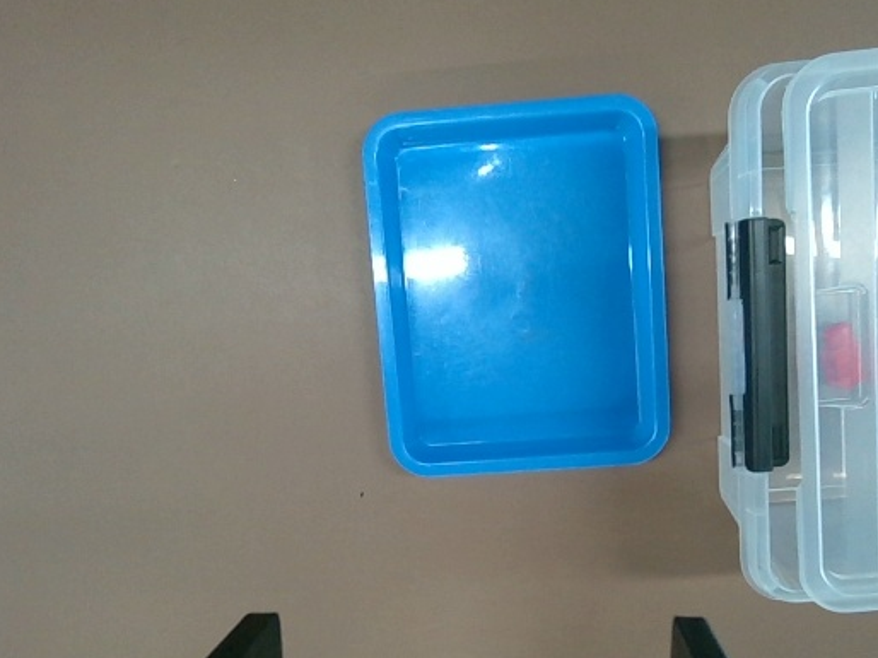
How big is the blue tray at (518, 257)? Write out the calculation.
True span ≈ 33.0 cm
Opposite edges: (508, 105), (529, 468)
Apparent span = sqrt((529 - 508)^2 + (468 - 105)^2) = 364 px
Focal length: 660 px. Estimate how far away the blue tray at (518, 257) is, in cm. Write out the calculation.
Depth = focal length * true span / apparent span = 660 * 33.0 / 364 = 59.8 cm
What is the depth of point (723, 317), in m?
0.531
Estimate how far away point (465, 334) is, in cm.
64.1
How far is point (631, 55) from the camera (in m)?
0.602
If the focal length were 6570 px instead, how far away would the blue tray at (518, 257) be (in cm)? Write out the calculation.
Depth = focal length * true span / apparent span = 6570 * 33.0 / 364 = 595.6 cm
